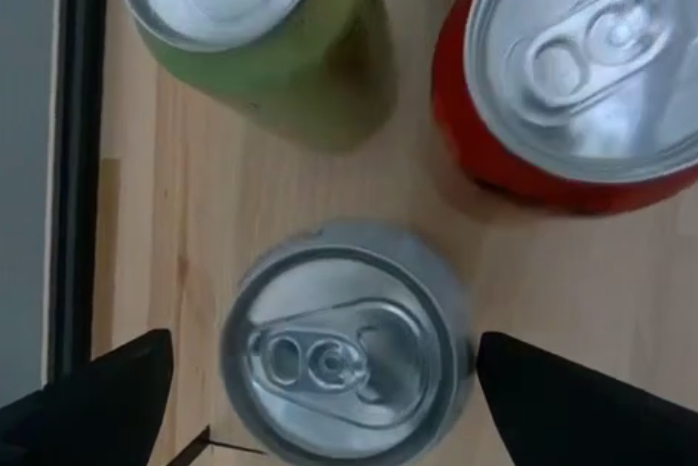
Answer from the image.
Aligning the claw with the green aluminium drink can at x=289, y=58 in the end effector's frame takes 0.4 in left and 2.5 in up.
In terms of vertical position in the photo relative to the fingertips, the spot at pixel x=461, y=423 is further down.
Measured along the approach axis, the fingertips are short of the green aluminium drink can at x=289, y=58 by 1.1 in.
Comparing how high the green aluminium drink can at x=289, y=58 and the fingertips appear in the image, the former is higher.
